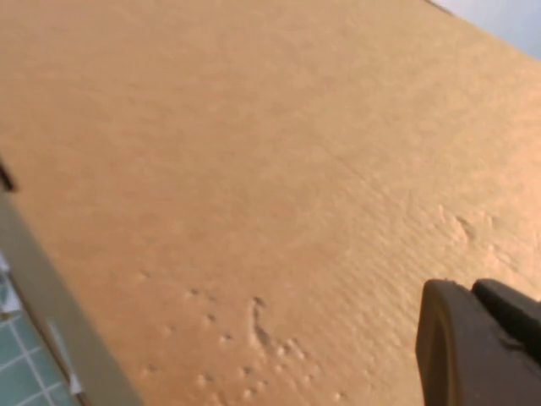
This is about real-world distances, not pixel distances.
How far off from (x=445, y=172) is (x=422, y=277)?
0.060m

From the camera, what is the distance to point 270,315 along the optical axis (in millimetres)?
165

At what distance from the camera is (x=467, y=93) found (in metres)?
0.265

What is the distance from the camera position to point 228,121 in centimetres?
22.9

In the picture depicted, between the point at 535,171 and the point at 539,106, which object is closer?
the point at 535,171

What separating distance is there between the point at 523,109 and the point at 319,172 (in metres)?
0.122

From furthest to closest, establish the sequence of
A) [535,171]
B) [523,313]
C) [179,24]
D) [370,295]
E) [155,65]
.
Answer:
[179,24]
[155,65]
[535,171]
[370,295]
[523,313]

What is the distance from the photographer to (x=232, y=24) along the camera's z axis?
286 millimetres

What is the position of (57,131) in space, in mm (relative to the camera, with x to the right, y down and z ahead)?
(-86, -32, 213)

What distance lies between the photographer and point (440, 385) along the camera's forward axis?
100 mm

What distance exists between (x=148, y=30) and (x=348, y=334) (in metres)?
0.194

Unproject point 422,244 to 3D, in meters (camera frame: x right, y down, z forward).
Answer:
(0.059, 0.013, 0.193)

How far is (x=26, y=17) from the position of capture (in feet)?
0.885

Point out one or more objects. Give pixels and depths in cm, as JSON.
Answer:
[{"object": "mat", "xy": [16, 355], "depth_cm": 42.5}, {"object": "box", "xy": [254, 170], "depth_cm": 21.0}]

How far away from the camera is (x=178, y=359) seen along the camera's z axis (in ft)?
0.498

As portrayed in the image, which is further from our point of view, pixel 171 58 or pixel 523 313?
pixel 171 58

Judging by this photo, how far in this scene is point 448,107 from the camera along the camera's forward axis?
0.254m

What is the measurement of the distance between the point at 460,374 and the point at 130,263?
0.121m
